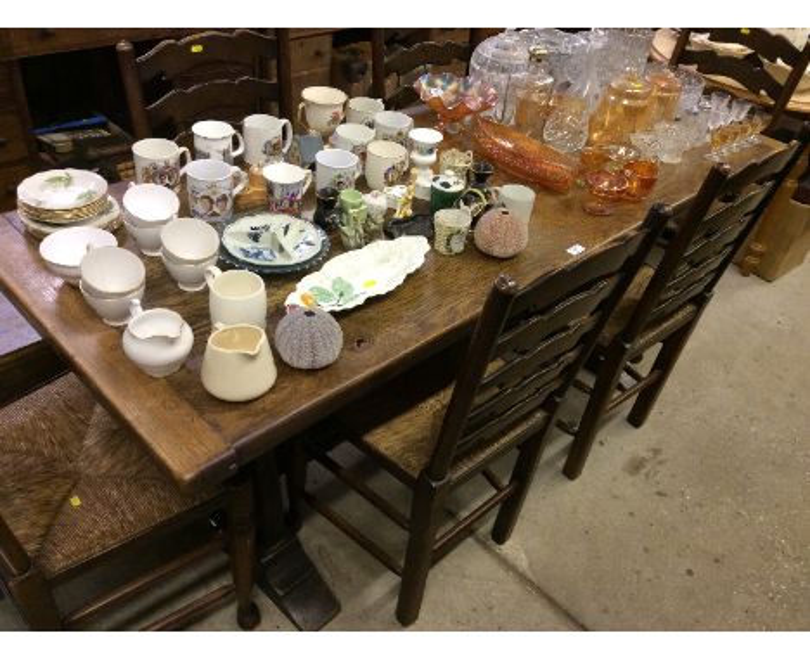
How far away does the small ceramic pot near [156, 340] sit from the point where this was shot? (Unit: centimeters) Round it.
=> 158
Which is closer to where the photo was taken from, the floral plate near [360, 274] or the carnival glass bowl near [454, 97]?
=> floral plate
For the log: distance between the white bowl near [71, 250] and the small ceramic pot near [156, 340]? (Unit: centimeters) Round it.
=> 30
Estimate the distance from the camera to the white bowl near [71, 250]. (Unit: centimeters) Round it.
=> 176
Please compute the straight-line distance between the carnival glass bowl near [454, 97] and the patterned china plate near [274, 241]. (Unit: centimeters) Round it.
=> 74
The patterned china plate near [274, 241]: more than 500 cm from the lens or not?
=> No.
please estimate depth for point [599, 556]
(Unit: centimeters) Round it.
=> 230
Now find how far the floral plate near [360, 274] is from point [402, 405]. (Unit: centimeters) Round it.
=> 31
